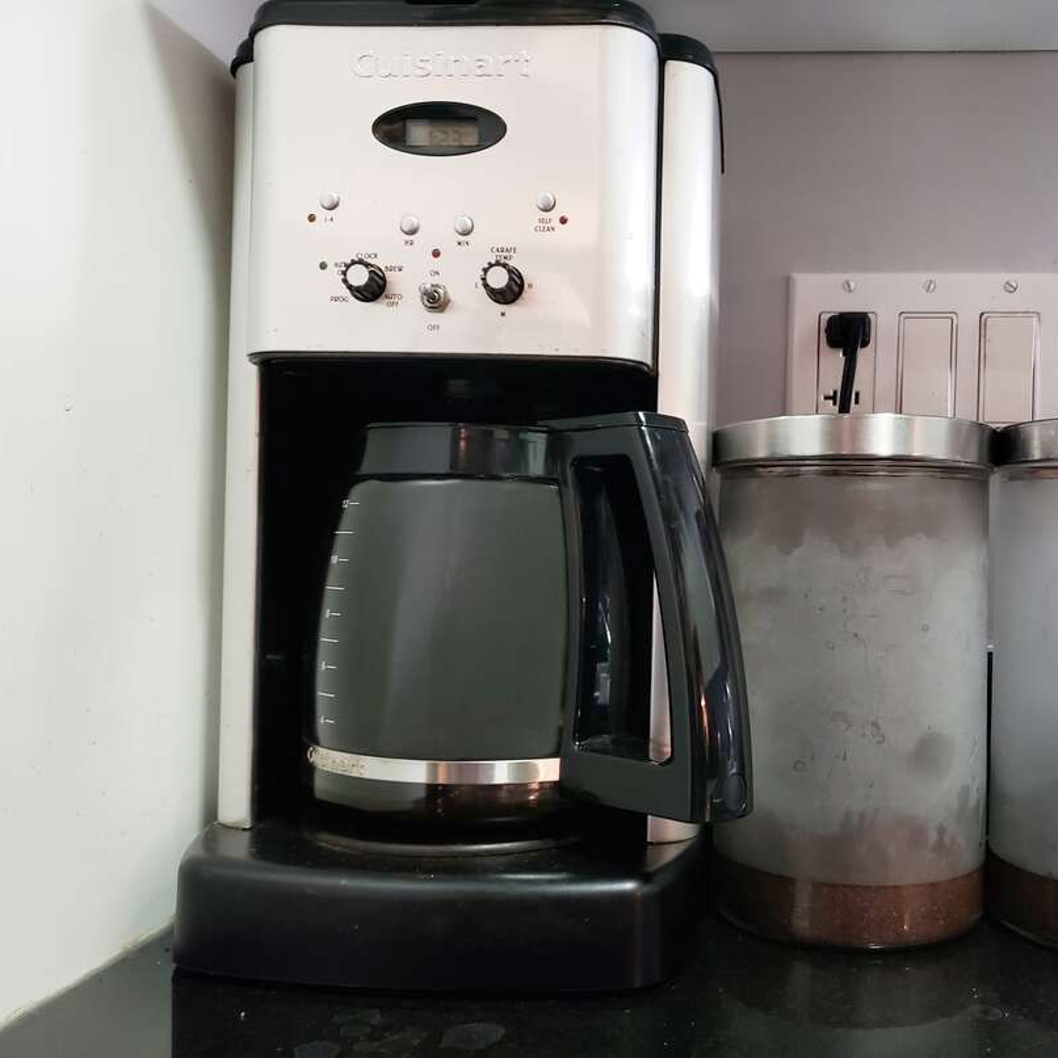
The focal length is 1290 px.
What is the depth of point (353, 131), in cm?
53.0
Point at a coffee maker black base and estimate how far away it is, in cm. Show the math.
Pixel: (436, 915)
Opposite edges: (179, 907), (695, 920)
Apparent size = sqrt((695 - 179)^2 + (920 - 907)^2) = 516 px
Actual size ≈ 20.0 cm
Distance = focal length * actual size / apparent size = 1290 * 20.0 / 516 = 50.0 cm
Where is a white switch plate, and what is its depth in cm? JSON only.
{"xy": [927, 301], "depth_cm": 75.7}
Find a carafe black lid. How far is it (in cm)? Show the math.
Pixel: (483, 446)
Opposite edges: (361, 457), (685, 427)
Apparent size = sqrt((685 - 361)^2 + (457 - 427)^2) = 325 px
Actual size ≈ 13.2 cm
Distance = focal length * actual size / apparent size = 1290 * 13.2 / 325 = 52.4 cm
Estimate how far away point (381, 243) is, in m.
0.527
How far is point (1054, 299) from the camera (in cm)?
75.3
